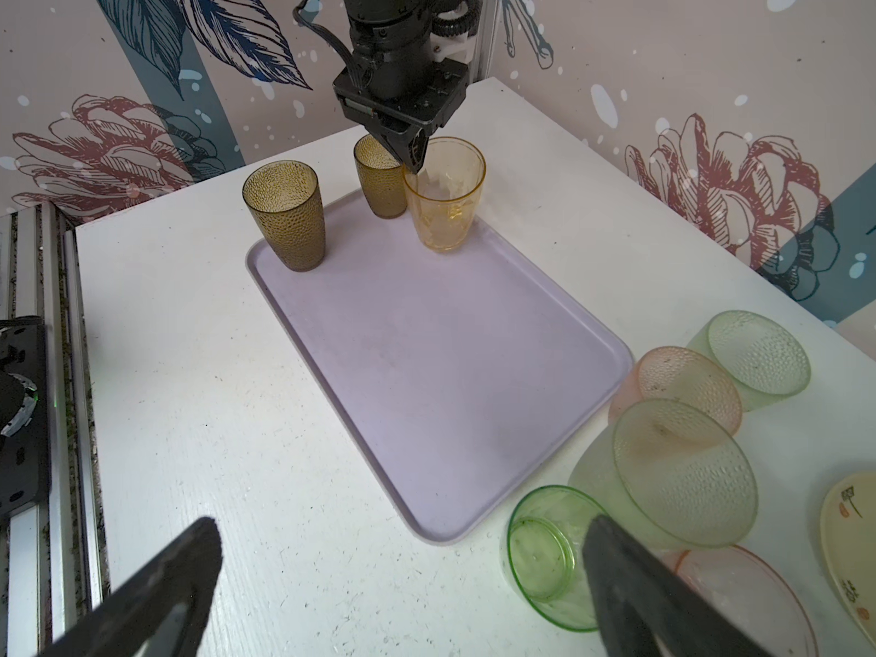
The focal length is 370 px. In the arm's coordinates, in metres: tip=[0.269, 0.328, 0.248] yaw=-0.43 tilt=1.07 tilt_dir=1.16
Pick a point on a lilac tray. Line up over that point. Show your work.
Lilac tray: pixel (425, 364)
Where the gripper would land: (408, 573)
Gap right in the image ≈ 0.020 m
Gap up in the image ≈ 0.168 m
Image right, in the arm's axes = (cos(yaw), sin(yaw)) = (cos(-0.43), sin(-0.43)) = (0.909, -0.417)
Image up, in the arm's axes = (-sin(yaw), cos(yaw)) = (0.417, 0.909)
Move = gap right * image right + gap up * image up = 0.020 * (0.909, -0.417) + 0.168 * (0.417, 0.909) = (0.088, 0.144) m
Goal = tip + move = (0.269, 0.328) + (0.088, 0.144) = (0.357, 0.472) m
Distance to move = sqrt(0.088^2 + 0.144^2) = 0.169 m
Lined up to begin with (within 0.02 m)? 0.169 >= 0.02, so no
